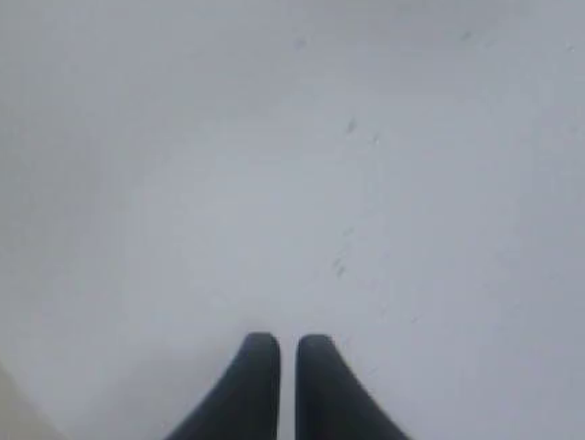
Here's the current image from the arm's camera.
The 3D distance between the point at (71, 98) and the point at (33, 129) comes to 47 millimeters.
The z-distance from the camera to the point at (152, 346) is 676 millimeters.
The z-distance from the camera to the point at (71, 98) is 651 millimeters.
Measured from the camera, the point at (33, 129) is 651 millimeters away.
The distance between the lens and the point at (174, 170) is 664 millimeters.
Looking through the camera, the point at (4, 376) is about 657 millimeters away.
